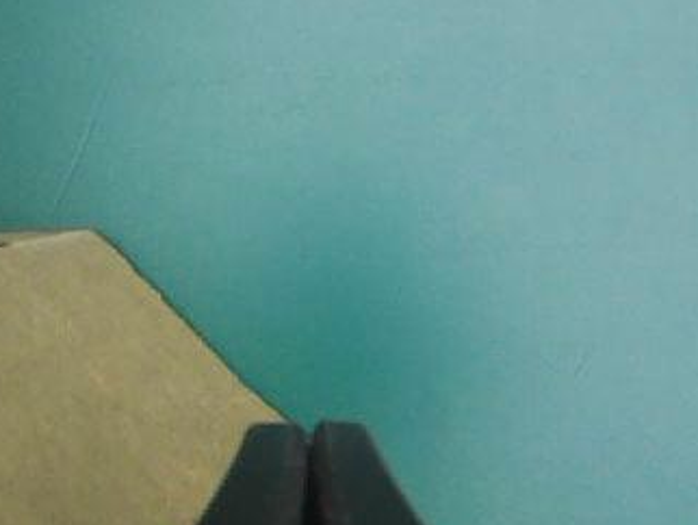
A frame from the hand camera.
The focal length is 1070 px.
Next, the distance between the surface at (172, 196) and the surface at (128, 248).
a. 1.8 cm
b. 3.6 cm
a

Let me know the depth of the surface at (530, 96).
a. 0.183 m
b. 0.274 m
b

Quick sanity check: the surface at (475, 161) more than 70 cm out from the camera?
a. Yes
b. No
b

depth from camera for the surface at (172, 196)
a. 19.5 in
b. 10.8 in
b

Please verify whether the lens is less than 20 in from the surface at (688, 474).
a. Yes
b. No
a

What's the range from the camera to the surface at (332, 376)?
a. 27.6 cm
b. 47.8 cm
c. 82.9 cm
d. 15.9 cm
a

